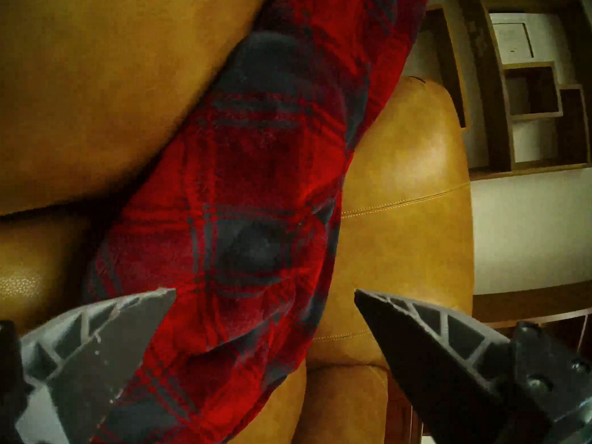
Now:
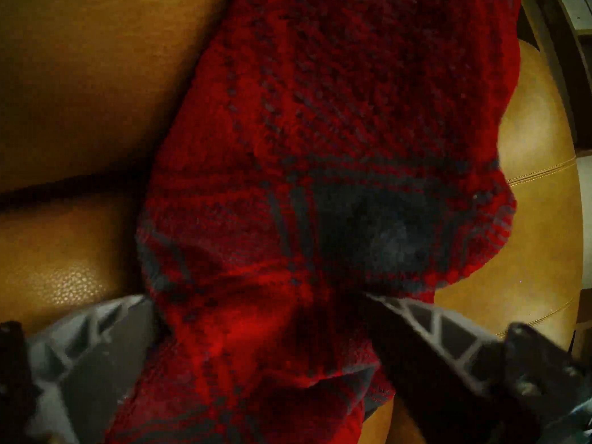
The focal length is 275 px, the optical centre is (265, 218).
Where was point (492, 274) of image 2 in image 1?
[386, 274]
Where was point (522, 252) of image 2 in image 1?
[412, 257]
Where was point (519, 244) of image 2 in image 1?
[409, 251]
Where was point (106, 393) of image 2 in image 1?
on the gripper
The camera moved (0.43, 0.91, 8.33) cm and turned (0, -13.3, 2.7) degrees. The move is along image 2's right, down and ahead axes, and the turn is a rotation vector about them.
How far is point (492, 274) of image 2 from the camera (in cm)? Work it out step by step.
Same point in image 1: (386, 274)
Lens distortion: too large to triangulate
Depth ≈ 43.0 cm
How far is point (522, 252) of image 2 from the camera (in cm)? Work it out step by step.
Same point in image 1: (412, 257)
Lens distortion: too large to triangulate
Depth ≈ 41.5 cm
